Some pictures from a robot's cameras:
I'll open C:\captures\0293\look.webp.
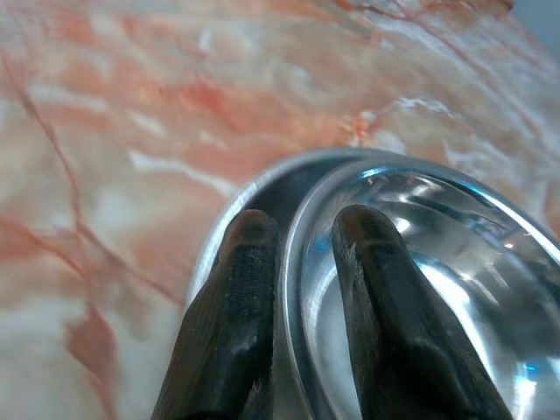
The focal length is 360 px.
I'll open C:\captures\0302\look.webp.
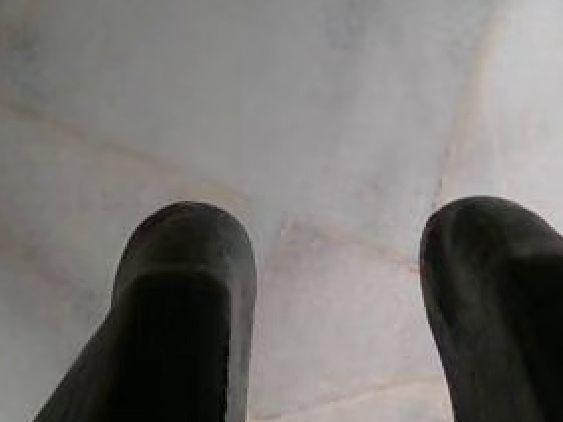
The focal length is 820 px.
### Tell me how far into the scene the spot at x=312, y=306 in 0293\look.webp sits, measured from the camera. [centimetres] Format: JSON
{"estimate_cm": 15}

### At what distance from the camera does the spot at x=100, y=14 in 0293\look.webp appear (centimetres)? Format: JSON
{"estimate_cm": 24}

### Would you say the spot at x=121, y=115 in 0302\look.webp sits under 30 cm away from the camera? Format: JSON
{"estimate": false}

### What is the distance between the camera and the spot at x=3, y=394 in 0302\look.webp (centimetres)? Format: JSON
{"estimate_cm": 65}

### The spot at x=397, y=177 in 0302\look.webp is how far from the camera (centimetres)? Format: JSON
{"estimate_cm": 65}

